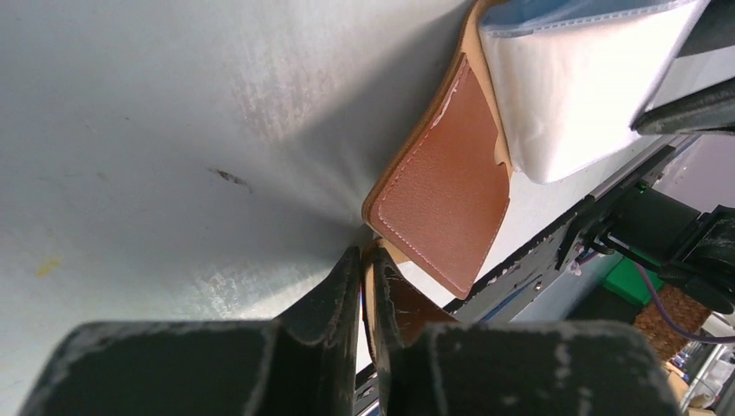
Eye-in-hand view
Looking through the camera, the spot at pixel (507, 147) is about 15.9 cm away.
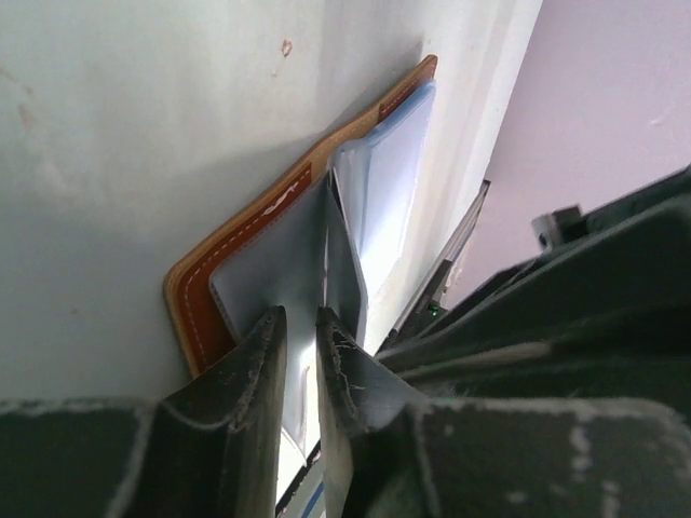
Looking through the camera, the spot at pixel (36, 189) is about 6.3 cm away.
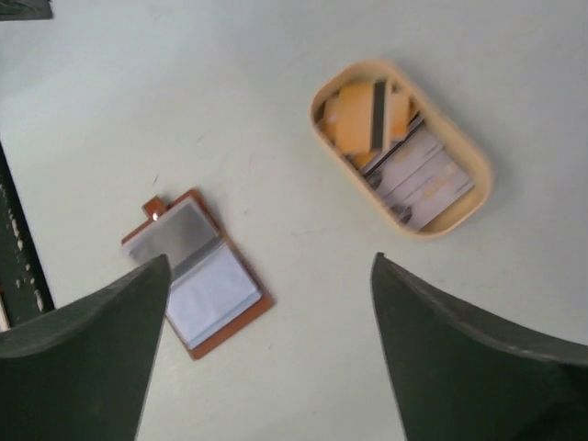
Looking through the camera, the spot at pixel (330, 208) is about 42.4 cm away.
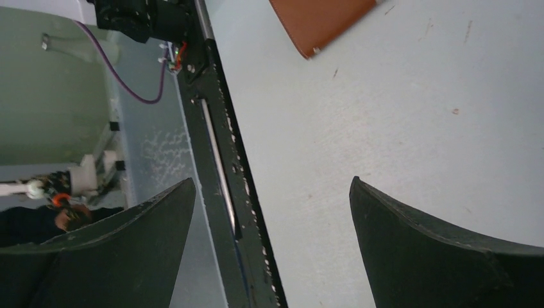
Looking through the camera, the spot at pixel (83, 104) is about 140.6 cm away.
